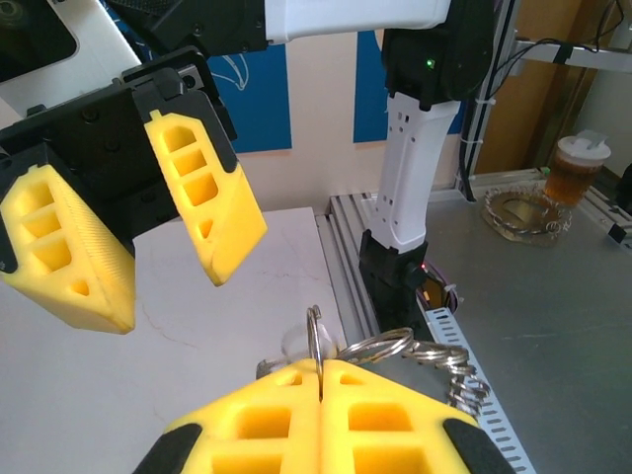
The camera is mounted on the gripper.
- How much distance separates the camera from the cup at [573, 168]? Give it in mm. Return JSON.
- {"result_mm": 754}
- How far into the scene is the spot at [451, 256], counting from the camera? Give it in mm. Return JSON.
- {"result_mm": 708}
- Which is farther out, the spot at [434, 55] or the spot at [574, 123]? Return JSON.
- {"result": "spot at [574, 123]"}
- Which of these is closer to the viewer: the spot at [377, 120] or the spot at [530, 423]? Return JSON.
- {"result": "spot at [530, 423]"}
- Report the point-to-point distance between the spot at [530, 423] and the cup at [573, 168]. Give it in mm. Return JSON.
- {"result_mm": 516}
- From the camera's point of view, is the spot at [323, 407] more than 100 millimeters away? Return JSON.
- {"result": false}
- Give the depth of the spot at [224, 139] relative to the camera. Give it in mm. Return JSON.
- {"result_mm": 138}
